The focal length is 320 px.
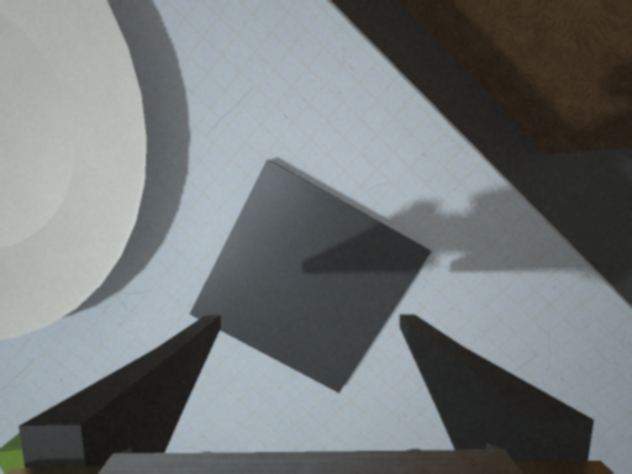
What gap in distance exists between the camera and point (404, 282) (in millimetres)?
195

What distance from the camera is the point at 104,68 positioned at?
17.2 centimetres

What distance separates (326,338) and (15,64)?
24.3 cm

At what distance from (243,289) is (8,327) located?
5.78 inches

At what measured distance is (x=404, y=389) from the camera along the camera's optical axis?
21.8cm

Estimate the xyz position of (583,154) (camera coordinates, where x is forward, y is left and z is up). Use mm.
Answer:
(771, -635, 195)

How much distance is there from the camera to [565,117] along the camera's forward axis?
61.8 cm

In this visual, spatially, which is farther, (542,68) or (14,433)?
(542,68)

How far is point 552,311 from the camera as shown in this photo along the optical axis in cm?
20.2

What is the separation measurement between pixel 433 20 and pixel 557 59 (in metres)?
0.28

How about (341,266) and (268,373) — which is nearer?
(341,266)

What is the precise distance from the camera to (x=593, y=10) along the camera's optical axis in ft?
1.37

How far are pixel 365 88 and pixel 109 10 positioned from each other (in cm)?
13.5

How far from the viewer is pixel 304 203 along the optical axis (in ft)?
0.62

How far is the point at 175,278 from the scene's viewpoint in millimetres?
211

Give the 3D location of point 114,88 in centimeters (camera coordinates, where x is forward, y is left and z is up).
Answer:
(17.3, 10.7, 7.9)
